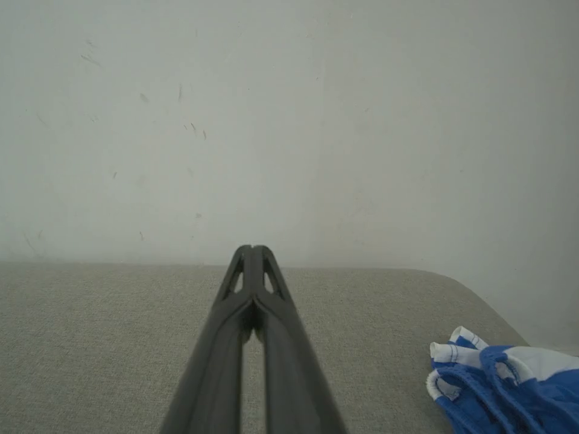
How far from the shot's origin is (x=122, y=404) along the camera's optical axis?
22.7cm

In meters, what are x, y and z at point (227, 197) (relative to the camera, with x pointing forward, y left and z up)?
(0.541, 0.116, 0.036)

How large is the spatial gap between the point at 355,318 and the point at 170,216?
0.385 meters

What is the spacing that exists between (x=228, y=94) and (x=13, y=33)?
1.186ft

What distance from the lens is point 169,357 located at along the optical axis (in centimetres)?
27.4

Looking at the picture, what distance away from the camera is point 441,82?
1.554 ft

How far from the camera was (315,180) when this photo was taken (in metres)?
0.533

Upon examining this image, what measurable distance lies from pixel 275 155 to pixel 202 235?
0.217 m

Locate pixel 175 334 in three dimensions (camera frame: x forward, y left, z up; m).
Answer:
(0.304, 0.121, -0.126)

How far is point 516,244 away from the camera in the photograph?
0.597m

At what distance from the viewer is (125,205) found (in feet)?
1.783

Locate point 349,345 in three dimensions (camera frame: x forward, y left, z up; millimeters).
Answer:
(314, -61, -132)

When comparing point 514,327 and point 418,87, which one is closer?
point 418,87

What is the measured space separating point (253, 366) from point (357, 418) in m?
0.097

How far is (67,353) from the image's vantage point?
0.265 metres

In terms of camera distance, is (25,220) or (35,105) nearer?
(35,105)

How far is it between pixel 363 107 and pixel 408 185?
0.158 meters

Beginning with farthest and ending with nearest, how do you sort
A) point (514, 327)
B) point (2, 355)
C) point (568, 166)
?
point (514, 327), point (568, 166), point (2, 355)

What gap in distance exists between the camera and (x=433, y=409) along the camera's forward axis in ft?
0.846

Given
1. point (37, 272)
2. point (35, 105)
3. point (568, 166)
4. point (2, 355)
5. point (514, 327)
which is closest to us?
point (2, 355)

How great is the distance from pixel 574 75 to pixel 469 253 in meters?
0.326

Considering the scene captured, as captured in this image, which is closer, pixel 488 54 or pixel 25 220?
pixel 488 54

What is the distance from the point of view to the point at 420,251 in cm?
59.9
